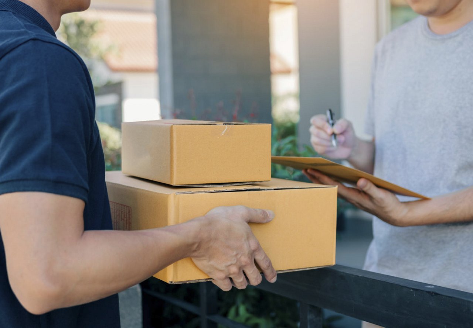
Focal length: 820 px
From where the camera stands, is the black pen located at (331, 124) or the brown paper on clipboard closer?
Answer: the brown paper on clipboard
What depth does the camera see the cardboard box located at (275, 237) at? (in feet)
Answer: approximately 4.2 ft
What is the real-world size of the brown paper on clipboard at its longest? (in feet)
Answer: approximately 0.9 ft
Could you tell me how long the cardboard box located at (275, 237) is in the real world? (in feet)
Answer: approximately 1.1 ft
